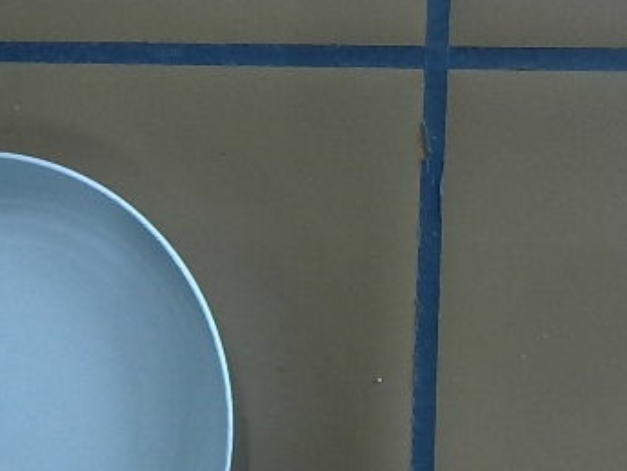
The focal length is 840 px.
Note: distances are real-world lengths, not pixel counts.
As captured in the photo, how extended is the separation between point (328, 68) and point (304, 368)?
0.439 feet

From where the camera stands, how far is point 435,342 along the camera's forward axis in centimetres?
36.9

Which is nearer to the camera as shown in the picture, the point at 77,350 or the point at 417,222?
the point at 417,222

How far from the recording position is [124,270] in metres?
0.382

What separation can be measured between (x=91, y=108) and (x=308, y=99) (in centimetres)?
10.1

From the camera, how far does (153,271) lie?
0.376m

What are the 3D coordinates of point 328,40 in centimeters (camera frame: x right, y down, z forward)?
(0.6, -8.7, 37.1)

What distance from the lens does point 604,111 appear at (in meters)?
0.352

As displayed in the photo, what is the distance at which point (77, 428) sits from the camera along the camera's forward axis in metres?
0.393

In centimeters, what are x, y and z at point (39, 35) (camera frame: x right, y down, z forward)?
(-12.7, -9.3, 39.4)

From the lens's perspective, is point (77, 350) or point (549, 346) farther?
point (77, 350)

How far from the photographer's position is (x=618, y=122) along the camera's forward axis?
0.352 m

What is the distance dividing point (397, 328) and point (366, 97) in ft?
0.337

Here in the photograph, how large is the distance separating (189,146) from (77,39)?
7.4 centimetres

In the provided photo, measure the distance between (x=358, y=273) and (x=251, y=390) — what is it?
7.1cm

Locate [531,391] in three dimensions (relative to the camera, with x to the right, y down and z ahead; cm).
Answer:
(9.4, 6.7, 36.3)

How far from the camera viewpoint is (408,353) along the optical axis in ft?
1.219

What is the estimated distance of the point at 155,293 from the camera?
1.242 feet

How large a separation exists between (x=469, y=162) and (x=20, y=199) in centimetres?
20.0

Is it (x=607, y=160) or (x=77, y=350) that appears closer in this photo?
(x=607, y=160)

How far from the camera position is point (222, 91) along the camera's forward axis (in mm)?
381
